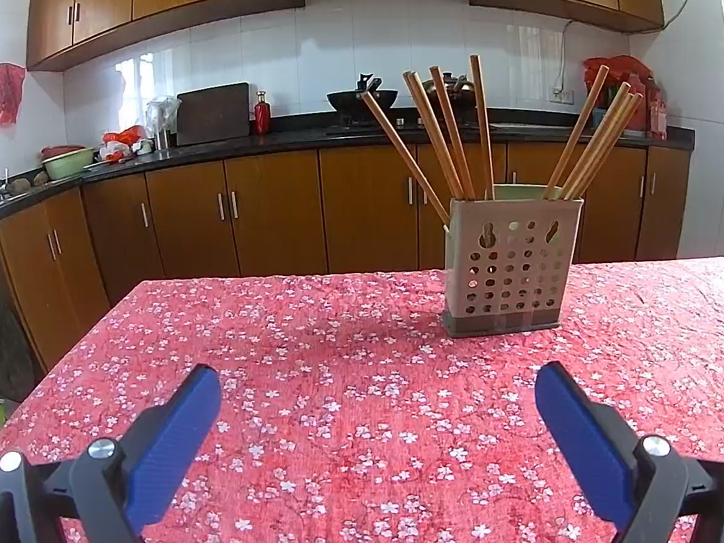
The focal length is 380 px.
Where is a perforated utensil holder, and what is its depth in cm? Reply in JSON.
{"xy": [510, 247], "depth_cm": 33.8}
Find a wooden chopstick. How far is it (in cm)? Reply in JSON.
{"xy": [393, 138], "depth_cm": 29.2}
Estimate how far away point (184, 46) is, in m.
1.633
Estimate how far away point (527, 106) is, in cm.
189.1
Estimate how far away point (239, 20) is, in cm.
162.0
